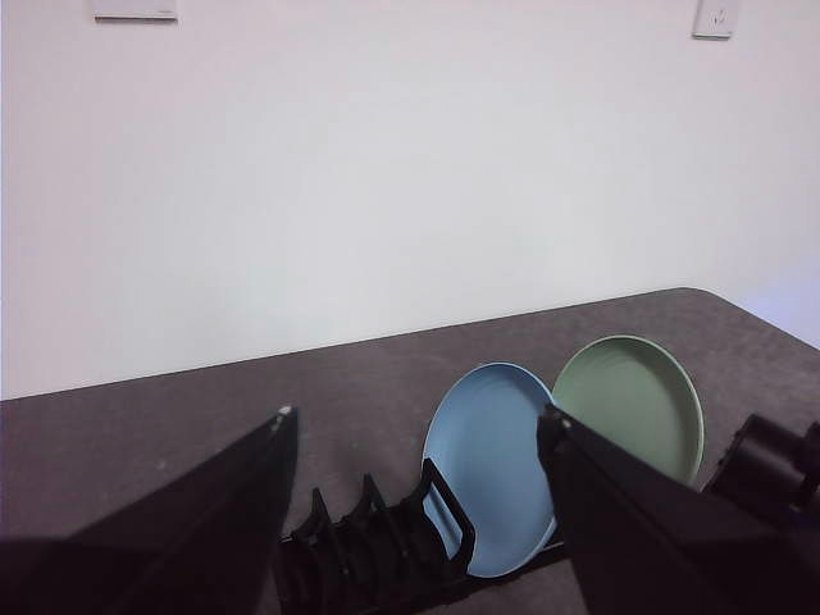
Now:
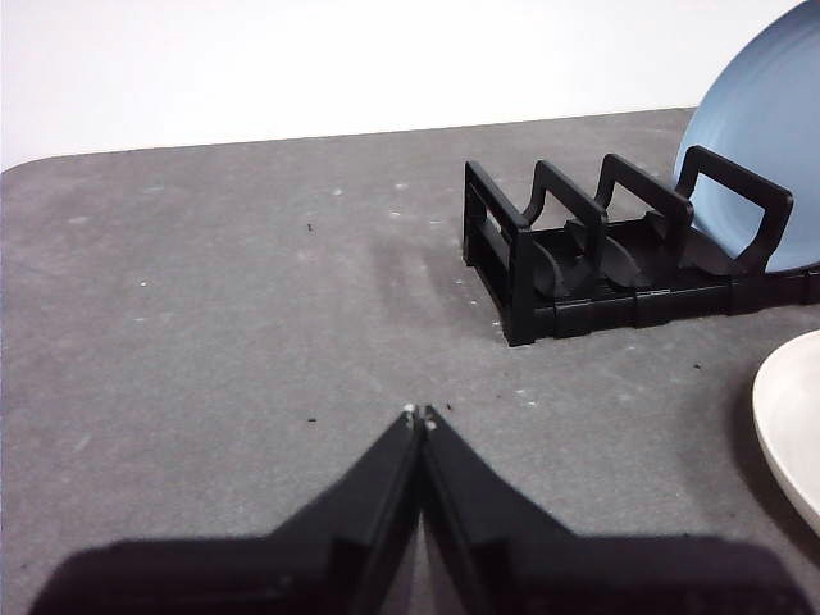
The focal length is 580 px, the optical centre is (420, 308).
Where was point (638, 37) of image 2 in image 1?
[421, 279]
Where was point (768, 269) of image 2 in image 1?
[468, 572]
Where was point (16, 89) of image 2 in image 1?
out of view
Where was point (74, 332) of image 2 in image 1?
out of view
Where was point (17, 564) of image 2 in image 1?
out of view
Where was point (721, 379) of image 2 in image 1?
out of view
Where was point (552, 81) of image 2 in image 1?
[356, 314]
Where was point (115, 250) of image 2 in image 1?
out of view
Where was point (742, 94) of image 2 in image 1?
[462, 410]
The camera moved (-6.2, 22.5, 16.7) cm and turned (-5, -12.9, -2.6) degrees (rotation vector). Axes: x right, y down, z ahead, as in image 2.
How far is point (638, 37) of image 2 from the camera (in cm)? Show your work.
In image 1: (421, 279)
Lens distortion: small
Corrected for the turn = (421, 279) rotated by (5, 12.9, 2.6) degrees = (557, 229)
Disparity in y = 229 - 37 = 192 px
Pixels from centre = 229 - 308 = -79 px
Depth = (focal length * move down - pixels from centre * move ahead) / disparity = (580 * 22.5 - (-79) * 16.7) / 192 = (13050 - (-1319.3)) / 192 = 14369.3 / 192 = 74.8 cm
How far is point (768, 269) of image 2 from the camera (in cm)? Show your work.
In image 1: (468, 572)
Lens distortion: small
Corrected for the turn = (468, 572) rotated by (5, 12.9, 2.6) degrees = (589, 527)
Disparity in y = 527 - 269 = 258 px
Pixels from centre = 527 - 308 = 219 px
Depth = (focal length * move down - pixels from centre * move ahead) / disparity = (580 * 22.5 - 219 * 16.7) / 258 = (13050 - 3657.3) / 258 = 9392.7 / 258 = 36.4 cm
